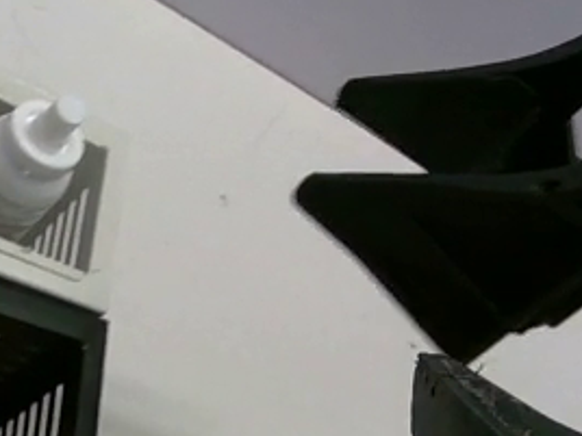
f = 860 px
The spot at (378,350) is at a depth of 68 cm.
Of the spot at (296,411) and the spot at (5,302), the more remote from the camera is the spot at (296,411).
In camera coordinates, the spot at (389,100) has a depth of 36 cm.
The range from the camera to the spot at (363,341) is 68 cm.
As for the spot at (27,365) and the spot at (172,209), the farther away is the spot at (172,209).
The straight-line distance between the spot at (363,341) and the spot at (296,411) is 11 cm.
